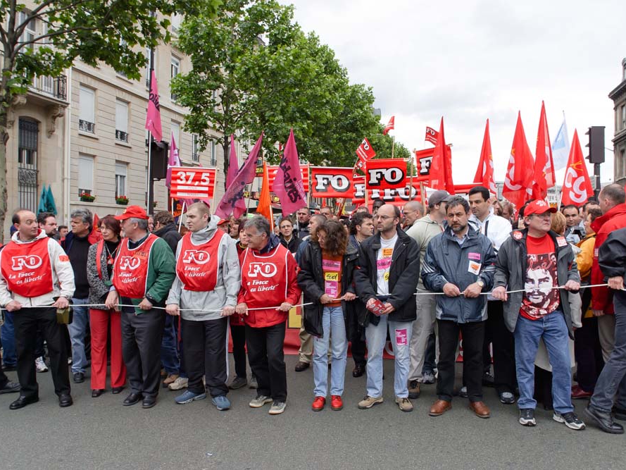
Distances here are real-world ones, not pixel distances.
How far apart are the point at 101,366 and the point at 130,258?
1.28 m

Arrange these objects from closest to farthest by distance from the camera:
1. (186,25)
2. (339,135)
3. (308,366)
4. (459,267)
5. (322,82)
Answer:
1. (459,267)
2. (308,366)
3. (186,25)
4. (322,82)
5. (339,135)

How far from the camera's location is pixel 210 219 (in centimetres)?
523

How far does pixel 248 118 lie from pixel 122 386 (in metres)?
14.8

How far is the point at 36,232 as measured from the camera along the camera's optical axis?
17.0 ft

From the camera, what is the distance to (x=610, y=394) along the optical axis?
14.2ft

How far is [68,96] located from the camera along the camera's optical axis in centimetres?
2070

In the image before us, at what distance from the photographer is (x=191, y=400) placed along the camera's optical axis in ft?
17.2

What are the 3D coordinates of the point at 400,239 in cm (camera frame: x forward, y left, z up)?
(493, -87, -4)

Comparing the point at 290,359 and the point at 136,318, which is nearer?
the point at 136,318

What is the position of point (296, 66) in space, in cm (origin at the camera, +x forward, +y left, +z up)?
(1823, 59, 614)

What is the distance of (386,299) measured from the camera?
4907 mm

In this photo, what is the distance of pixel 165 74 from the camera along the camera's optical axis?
27.5 meters

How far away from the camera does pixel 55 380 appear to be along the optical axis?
17.0ft

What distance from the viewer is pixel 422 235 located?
5.67 metres

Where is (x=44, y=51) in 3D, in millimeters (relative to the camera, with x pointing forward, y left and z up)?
(10034, 5344, 3662)

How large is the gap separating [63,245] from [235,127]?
12758 millimetres

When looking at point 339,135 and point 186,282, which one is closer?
point 186,282

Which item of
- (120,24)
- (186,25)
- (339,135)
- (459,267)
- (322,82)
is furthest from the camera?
(339,135)

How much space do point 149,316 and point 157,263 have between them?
0.55m

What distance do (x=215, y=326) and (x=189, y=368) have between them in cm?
55

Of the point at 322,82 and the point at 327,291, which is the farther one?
the point at 322,82

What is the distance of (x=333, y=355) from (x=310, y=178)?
8208mm
